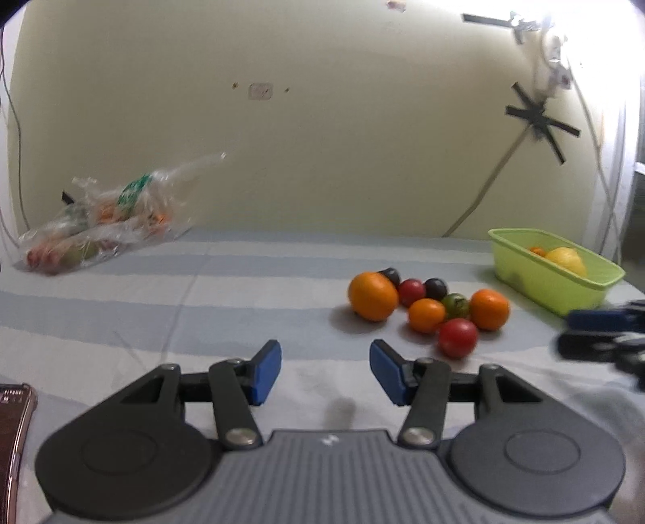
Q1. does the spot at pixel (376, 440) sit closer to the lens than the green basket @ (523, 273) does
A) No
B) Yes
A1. B)

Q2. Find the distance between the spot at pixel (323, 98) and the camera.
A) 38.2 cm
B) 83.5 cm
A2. A)

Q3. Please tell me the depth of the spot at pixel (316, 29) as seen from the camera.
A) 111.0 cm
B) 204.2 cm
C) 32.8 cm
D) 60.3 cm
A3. C)

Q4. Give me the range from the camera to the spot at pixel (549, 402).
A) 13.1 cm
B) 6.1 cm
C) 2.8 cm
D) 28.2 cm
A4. B)

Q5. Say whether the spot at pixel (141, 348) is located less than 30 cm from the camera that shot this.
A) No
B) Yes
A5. B)

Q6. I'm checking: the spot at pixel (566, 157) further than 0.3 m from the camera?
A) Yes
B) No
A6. A)

